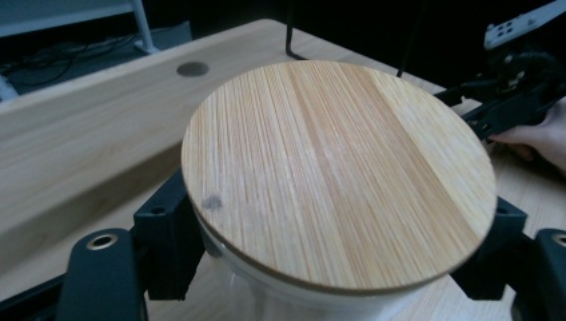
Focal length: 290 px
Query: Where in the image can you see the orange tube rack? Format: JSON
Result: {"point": null}
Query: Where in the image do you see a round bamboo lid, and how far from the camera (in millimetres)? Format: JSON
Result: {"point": [338, 171], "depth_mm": 69}
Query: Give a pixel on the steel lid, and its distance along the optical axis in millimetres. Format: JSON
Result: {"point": null, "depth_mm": null}
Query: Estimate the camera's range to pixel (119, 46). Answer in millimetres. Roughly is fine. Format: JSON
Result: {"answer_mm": 1741}
